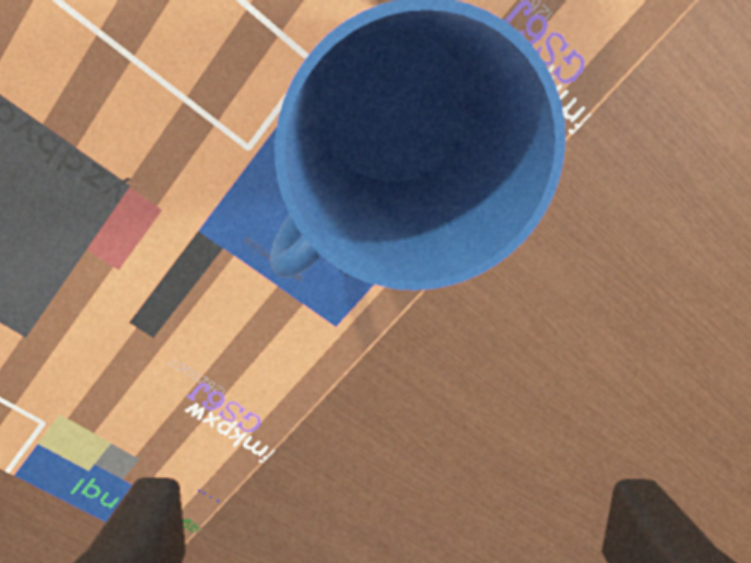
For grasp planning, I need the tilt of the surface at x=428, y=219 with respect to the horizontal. 86 degrees
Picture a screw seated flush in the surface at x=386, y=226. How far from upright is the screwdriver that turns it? 87 degrees
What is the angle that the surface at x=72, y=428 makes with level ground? 0 degrees
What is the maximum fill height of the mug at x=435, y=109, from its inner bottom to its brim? 4.0 in
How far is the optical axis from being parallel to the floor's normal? 24 degrees
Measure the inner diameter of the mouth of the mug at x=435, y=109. 3.3 in
